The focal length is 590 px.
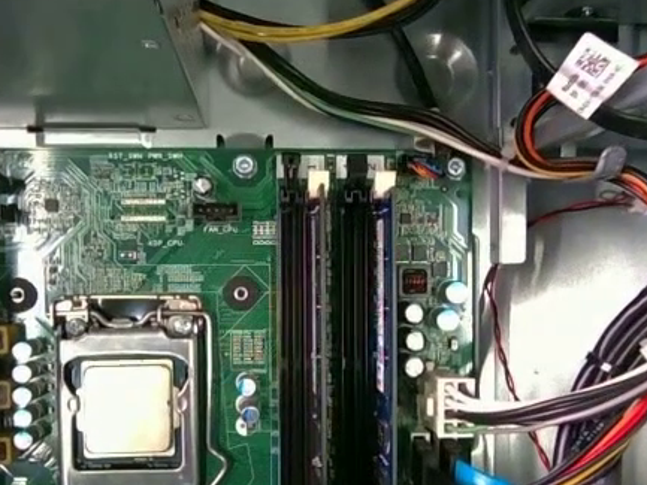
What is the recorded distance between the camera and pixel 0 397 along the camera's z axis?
18.4 cm

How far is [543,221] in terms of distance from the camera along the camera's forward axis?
229 millimetres

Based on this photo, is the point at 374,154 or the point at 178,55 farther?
the point at 374,154

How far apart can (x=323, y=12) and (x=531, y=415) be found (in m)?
0.15

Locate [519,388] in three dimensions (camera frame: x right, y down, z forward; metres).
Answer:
(0.074, 0.055, 0.224)

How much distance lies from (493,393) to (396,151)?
0.312 ft

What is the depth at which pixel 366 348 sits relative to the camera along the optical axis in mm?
196

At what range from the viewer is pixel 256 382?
0.20 metres

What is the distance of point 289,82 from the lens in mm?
198

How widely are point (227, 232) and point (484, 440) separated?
121mm

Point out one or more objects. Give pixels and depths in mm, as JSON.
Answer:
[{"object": "silver processor socket", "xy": [126, 411], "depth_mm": 189}]

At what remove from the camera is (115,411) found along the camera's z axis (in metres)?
0.19

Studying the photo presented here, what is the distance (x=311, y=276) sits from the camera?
0.653ft

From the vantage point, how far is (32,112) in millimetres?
189

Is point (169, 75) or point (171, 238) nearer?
point (169, 75)

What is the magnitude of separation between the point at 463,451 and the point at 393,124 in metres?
0.11

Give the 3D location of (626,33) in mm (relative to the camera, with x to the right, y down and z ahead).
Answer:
(109, -75, 226)
